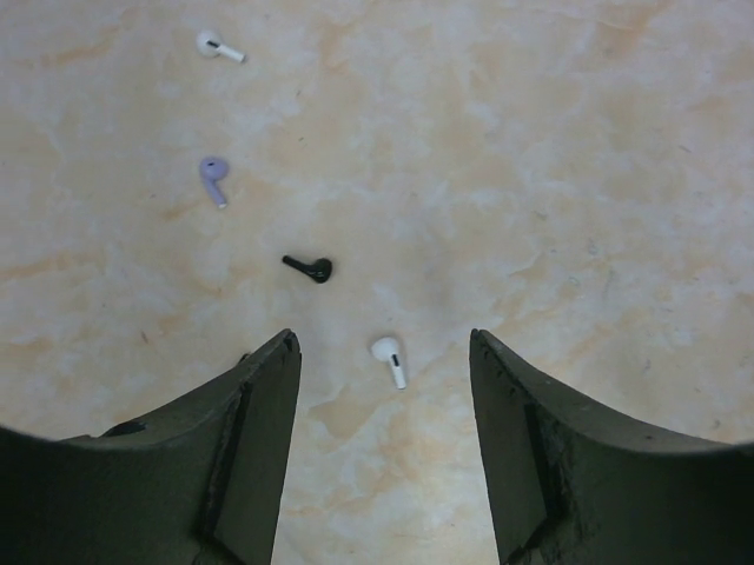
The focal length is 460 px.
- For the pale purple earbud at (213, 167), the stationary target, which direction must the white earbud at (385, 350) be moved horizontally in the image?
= left
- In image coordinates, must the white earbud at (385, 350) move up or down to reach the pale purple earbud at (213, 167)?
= up
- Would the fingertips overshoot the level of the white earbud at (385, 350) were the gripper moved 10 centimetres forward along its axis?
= yes
